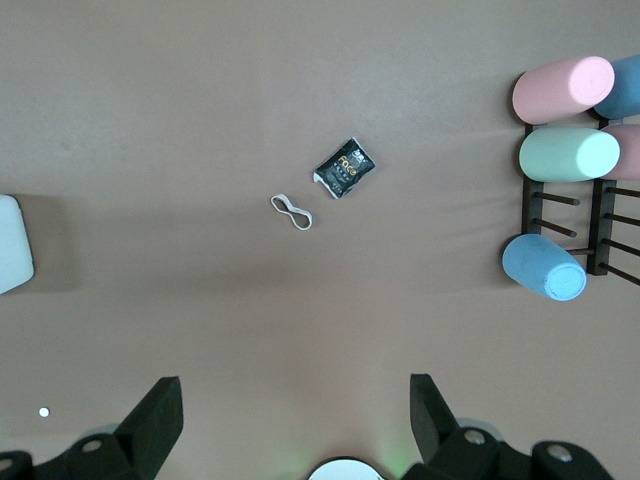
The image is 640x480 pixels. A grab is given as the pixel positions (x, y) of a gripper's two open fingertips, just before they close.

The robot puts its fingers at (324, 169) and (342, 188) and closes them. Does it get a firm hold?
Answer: No

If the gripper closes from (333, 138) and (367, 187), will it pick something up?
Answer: Yes

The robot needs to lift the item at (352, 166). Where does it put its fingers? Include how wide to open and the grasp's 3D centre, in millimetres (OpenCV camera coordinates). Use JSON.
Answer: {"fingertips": [[326, 150], [360, 190]], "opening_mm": 76, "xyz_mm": [31, -105, 573]}

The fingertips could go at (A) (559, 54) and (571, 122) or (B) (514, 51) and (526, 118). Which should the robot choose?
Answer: A

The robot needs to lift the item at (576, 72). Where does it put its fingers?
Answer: [[566, 51], [571, 122]]

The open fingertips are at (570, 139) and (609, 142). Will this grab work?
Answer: No

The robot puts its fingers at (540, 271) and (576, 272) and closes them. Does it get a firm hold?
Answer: No

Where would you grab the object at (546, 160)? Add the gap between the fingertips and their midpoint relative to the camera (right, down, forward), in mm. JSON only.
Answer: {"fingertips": [[548, 205], [574, 207]], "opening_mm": 36, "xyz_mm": [318, -47, 511]}

